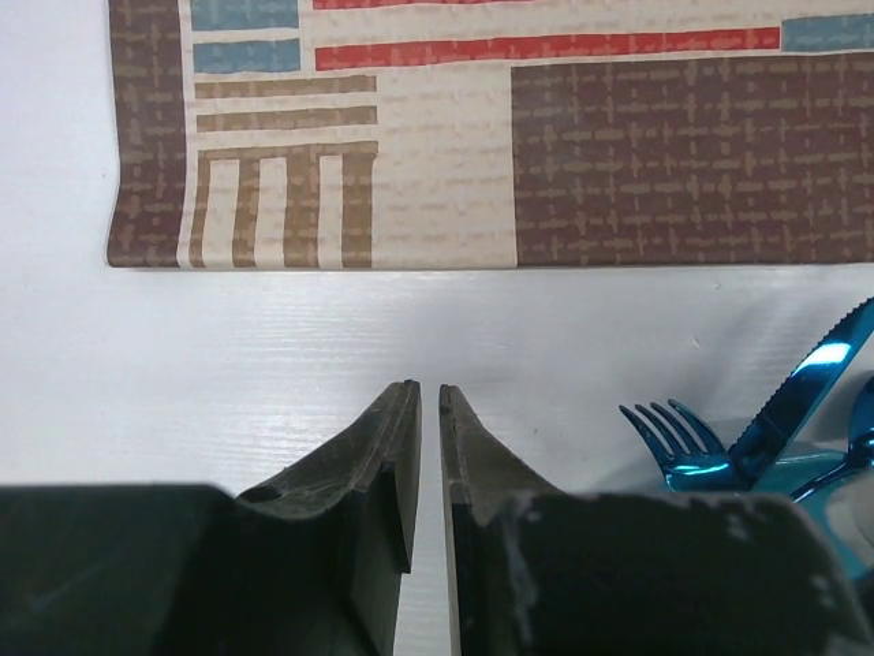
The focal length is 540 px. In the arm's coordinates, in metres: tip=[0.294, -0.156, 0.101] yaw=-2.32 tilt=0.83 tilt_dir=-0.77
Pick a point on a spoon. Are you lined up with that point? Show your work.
Spoon: at (861, 451)
Spot straight below the gripper: (425, 361)
Error right in the image ≈ 0.194 m
Error up in the image ≈ -0.038 m
Image right, in the arm's axes = (cos(yaw), sin(yaw)) = (cos(-2.32), sin(-2.32)) = (-0.681, -0.732)
Image up, in the arm's axes = (-sin(yaw), cos(yaw)) = (0.732, -0.681)
Move = error right * image right + error up * image up = 0.194 * (-0.681, -0.732) + (-0.038) * (0.732, -0.681) = (-0.160, -0.116) m
Target = tip + move = (0.294, -0.156) + (-0.160, -0.116) = (0.134, -0.272) m
Length of the move = sqrt((-0.160)^2 + (-0.116)^2) = 0.198 m
Lined up (within 0.02 m)? 0.198 >= 0.02, so no
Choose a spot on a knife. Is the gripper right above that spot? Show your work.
Knife: at (796, 399)
Spot straight below the gripper: (425, 361)
Error right in the image ≈ 0.152 m
Error up in the image ≈ -0.012 m
Image right, in the arm's axes = (cos(yaw), sin(yaw)) = (cos(-2.32), sin(-2.32)) = (-0.681, -0.732)
Image up, in the arm's axes = (-sin(yaw), cos(yaw)) = (0.732, -0.681)
Move = error right * image right + error up * image up = 0.152 * (-0.681, -0.732) + (-0.012) * (0.732, -0.681) = (-0.112, -0.103) m
Target = tip + move = (0.294, -0.156) + (-0.112, -0.103) = (0.182, -0.259) m
Length of the move = sqrt((-0.112)^2 + (-0.103)^2) = 0.152 m
Lined up (within 0.02 m)? 0.152 >= 0.02, so no
